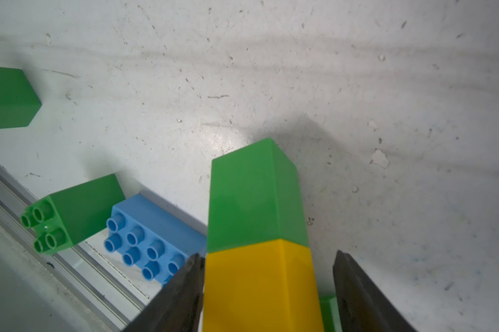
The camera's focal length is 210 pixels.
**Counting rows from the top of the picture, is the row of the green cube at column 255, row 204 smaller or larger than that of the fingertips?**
smaller

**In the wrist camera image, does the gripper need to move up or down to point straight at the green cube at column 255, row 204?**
up

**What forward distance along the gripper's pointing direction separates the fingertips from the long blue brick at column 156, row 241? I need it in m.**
roughly 0.025 meters

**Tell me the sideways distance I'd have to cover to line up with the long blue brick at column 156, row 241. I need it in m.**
left 0.070 meters

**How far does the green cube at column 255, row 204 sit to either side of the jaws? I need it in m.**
left 0.007 meters

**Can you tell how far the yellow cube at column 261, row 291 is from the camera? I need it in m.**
roughly 0.068 meters

